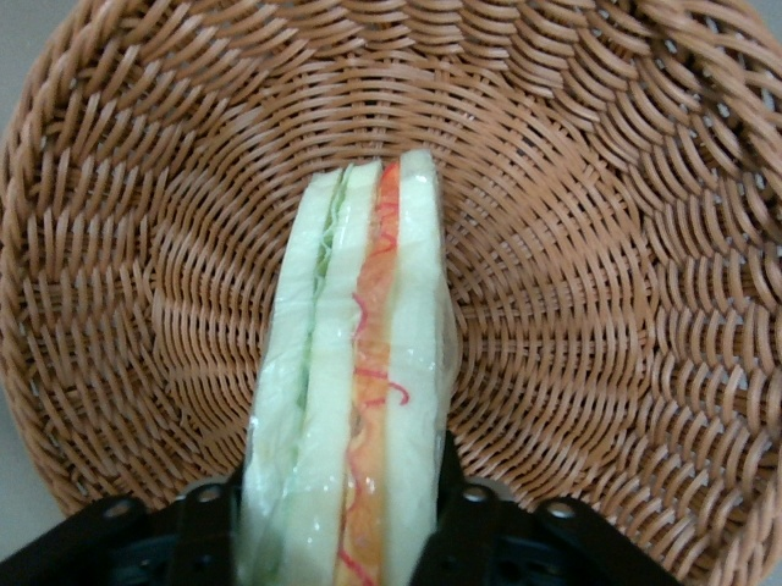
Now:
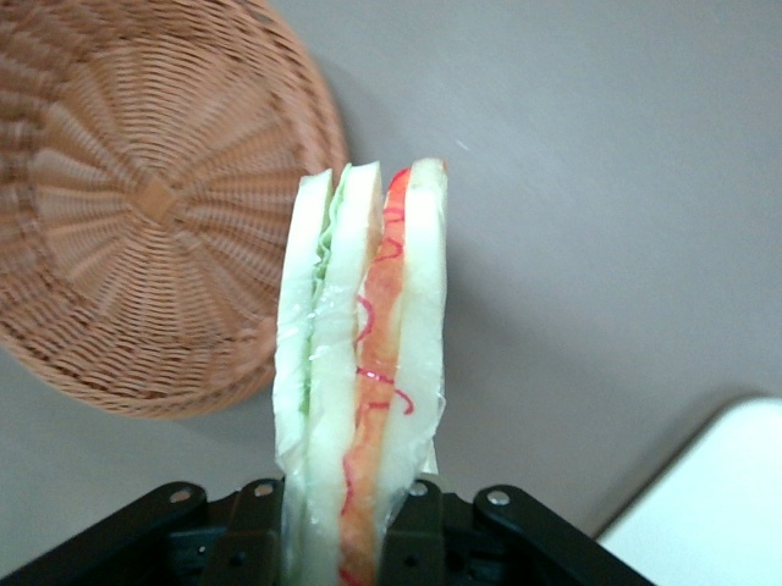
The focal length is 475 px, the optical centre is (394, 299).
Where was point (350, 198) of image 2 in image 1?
moved
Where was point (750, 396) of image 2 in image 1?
out of view
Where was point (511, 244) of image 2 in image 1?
out of view
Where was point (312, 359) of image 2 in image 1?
moved
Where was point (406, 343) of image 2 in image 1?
moved
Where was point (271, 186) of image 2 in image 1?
[575, 385]
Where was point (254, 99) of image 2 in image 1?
[614, 247]
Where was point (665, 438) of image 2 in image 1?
out of view
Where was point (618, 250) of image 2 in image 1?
out of view
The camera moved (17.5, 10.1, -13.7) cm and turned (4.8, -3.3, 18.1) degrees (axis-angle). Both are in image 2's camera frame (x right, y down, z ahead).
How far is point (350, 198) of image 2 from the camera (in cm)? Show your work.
In image 1: it moved, so can't triangulate
Estimated depth: about 16.0 cm
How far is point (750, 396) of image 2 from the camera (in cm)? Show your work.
In image 1: out of view, so can't triangulate
Estimated depth: about 30.9 cm
